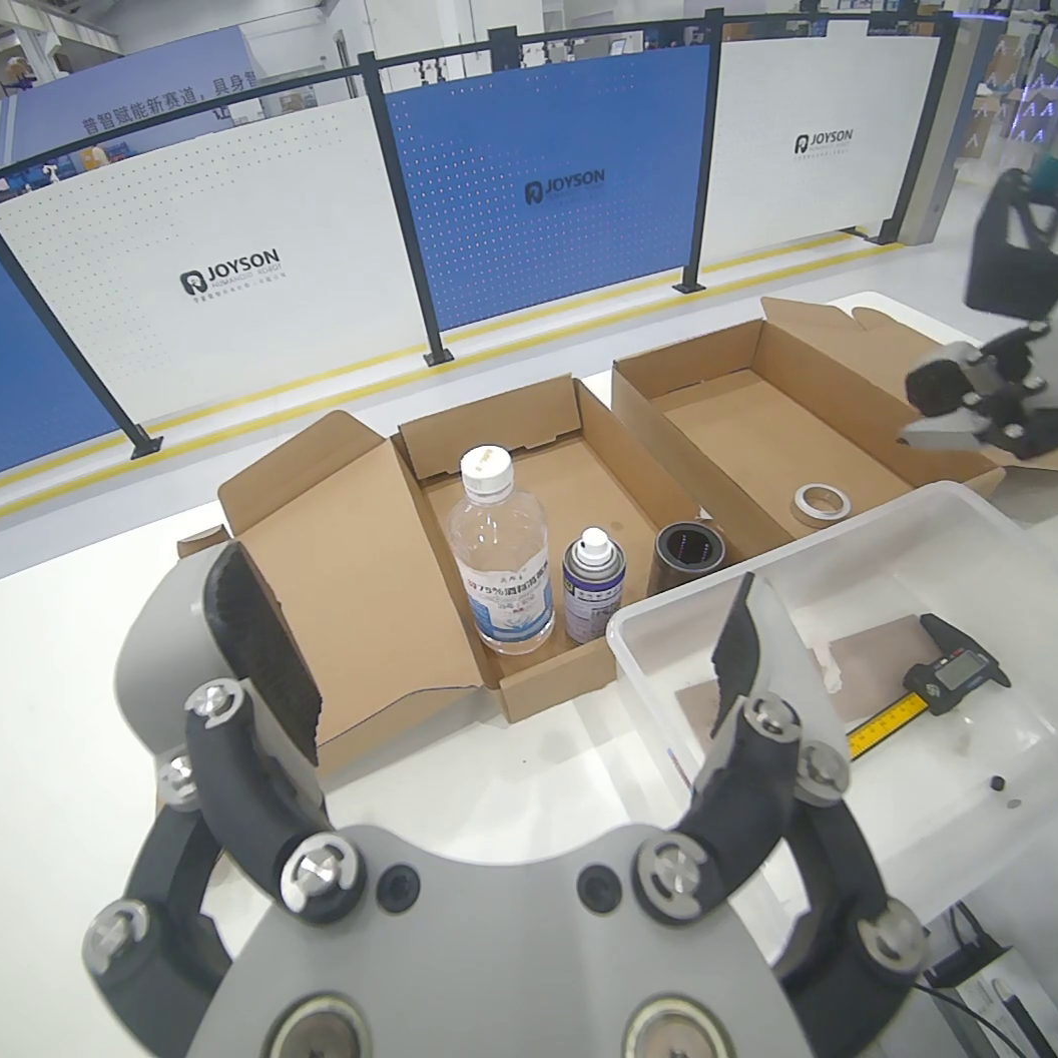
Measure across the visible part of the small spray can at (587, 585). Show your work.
Real size ≈ 4.2 cm
Endpoints: (563, 585), (623, 585)
Size in pixels = 623 - 563 = 60 px
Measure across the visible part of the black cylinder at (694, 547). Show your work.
Real size ≈ 5.7 cm
Endpoints: (652, 564), (722, 537)
Size in pixels = √((722 - 652)² + (564 - 537)²) = 75 px
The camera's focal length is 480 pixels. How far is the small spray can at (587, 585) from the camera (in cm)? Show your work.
Distance = focal length × real size / size in pixels = 480 × 4.2 / 60 = 33.6 cm
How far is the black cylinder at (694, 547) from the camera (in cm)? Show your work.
Distance = focal length × real size / size in pixels = 480 × 5.7 / 75 = 36.5 cm
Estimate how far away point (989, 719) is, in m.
0.317
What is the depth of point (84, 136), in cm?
155.9
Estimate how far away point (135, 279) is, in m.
1.823
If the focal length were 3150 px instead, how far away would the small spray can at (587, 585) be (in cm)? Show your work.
Distance = focal length × real size / size in pixels = 3150 × 4.2 / 60 = 220.5 cm
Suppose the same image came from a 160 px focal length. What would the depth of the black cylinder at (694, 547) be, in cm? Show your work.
Distance = focal length × real size / size in pixels = 160 × 5.7 / 75 = 12.2 cm
